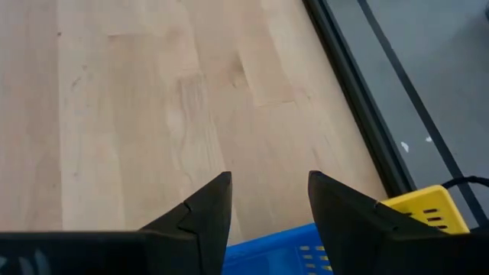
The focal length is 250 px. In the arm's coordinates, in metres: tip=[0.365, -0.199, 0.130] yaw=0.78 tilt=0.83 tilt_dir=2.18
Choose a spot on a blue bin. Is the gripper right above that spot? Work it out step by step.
Blue bin: pixel (286, 253)
Where the gripper would land: (232, 219)
Gap right in the image ≈ 0.048 m
Gap up in the image ≈ -0.027 m
Image right, in the arm's axes = (cos(yaw), sin(yaw)) = (cos(0.78), sin(0.78)) = (0.711, 0.703)
Image up, in the arm's axes = (-sin(yaw), cos(yaw)) = (-0.703, 0.711)
Move = gap right * image right + gap up * image up = 0.048 * (0.711, 0.703) + (-0.027) * (-0.703, 0.711) = (0.053, 0.015) m
Goal = tip + move = (0.365, -0.199) + (0.053, 0.015) = (0.418, -0.184) m
Length of the move = sqrt(0.053^2 + 0.015^2) = 0.055 m
Lined up (within 0.02 m)? 0.055 >= 0.02, so no
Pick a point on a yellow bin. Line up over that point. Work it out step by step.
Yellow bin: pixel (426, 203)
Where the gripper would land: (232, 219)
Gap right in the image ≈ 0.165 m
Gap up in the image ≈ 0.011 m
Image right, in the arm's axes = (cos(yaw), sin(yaw)) = (cos(0.78), sin(0.78)) = (0.711, 0.703)
Image up, in the arm's axes = (-sin(yaw), cos(yaw)) = (-0.703, 0.711)
Move = gap right * image right + gap up * image up = 0.165 * (0.711, 0.703) + 0.011 * (-0.703, 0.711) = (0.110, 0.124) m
Goal = tip + move = (0.365, -0.199) + (0.110, 0.124) = (0.475, -0.075) m
Length of the move = sqrt(0.110^2 + 0.124^2) = 0.166 m
Lined up already (within 0.02 m)? 0.166 >= 0.02, so no
